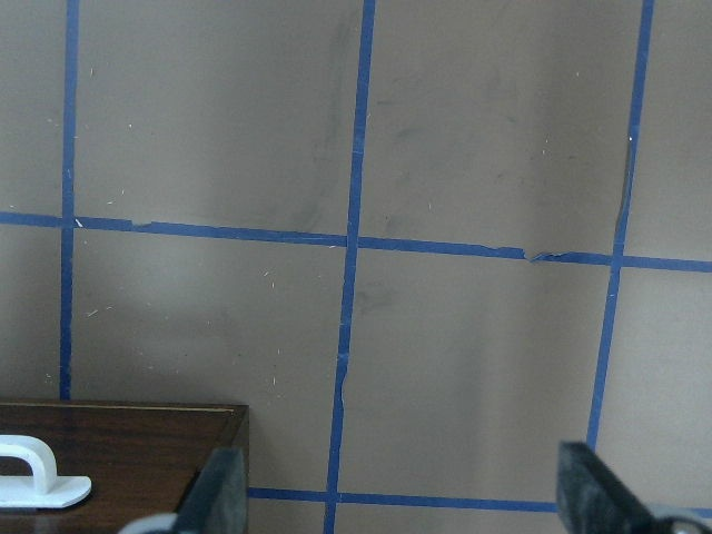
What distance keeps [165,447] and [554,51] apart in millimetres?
457

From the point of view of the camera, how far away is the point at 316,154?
0.45 meters

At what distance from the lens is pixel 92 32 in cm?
42.6

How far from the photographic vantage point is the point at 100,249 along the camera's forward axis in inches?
17.65

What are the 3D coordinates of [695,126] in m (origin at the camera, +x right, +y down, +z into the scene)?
(0.295, -0.122, 0.453)

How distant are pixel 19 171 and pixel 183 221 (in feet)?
0.47

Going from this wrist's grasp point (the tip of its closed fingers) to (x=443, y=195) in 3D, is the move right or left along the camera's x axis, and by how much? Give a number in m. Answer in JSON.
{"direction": "right", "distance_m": 0.060}

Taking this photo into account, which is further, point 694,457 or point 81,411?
point 694,457

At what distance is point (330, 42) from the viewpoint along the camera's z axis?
43.4 cm

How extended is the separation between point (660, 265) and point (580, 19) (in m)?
0.23

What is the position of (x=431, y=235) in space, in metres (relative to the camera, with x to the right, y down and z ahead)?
(0.061, -0.025, 0.457)

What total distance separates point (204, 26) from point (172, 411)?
332 millimetres

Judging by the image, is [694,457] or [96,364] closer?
[96,364]

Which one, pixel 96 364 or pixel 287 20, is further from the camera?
pixel 96 364

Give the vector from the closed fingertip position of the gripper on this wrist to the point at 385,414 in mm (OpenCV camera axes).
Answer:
(10, 79, 316)

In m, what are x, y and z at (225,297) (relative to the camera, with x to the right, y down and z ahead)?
(-0.122, 0.030, 0.457)

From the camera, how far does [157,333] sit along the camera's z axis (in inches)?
18.07

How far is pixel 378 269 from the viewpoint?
0.46 m

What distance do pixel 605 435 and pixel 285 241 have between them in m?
0.35

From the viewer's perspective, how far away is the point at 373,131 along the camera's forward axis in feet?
1.46

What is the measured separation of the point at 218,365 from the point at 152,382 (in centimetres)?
6.1

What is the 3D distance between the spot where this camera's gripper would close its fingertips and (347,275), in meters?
0.30

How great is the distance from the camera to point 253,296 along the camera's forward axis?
0.46 meters

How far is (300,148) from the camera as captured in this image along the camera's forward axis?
17.48 inches

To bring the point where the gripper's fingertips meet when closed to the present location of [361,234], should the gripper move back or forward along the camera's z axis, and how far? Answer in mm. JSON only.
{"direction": "forward", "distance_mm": 295}
